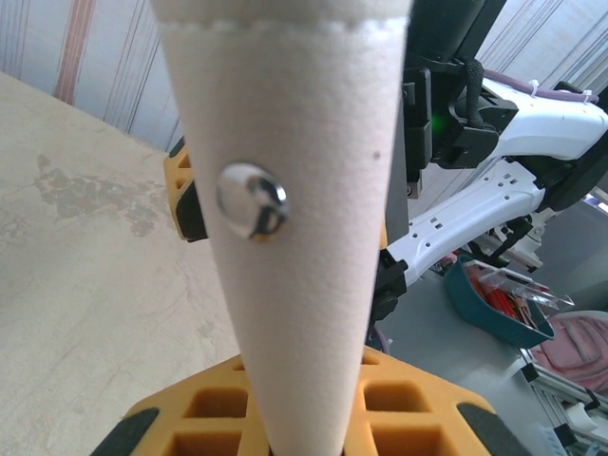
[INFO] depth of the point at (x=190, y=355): 15.1 in.
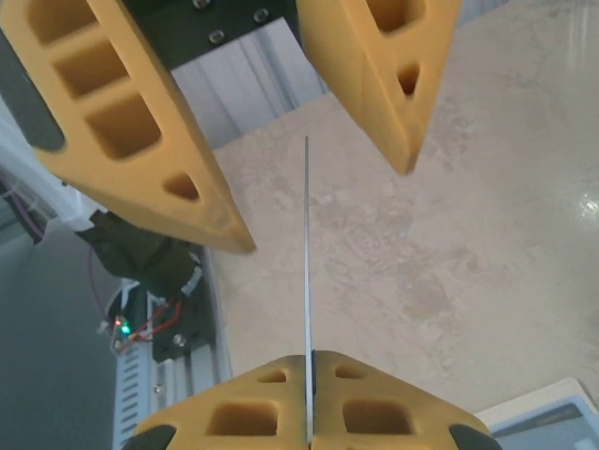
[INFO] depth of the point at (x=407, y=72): 3.3 in.
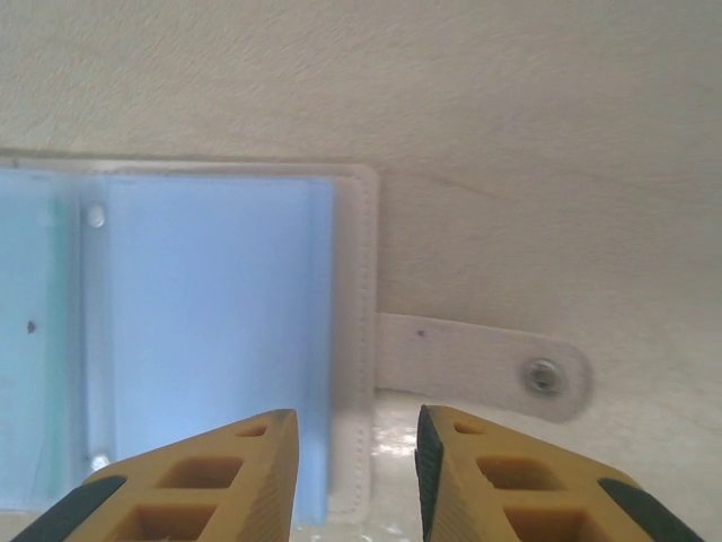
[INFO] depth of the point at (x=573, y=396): 5.2 in.
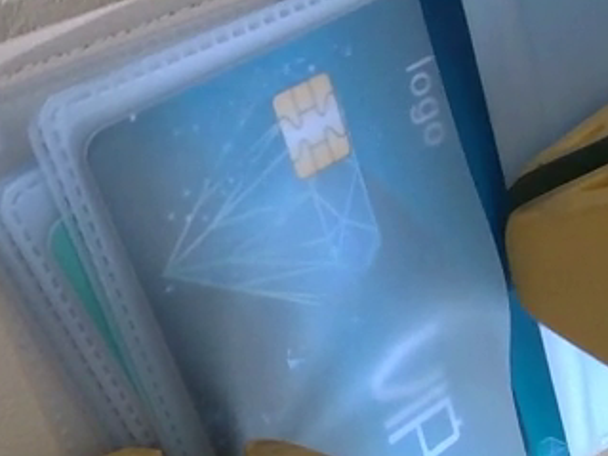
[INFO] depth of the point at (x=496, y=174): 4.4 in.
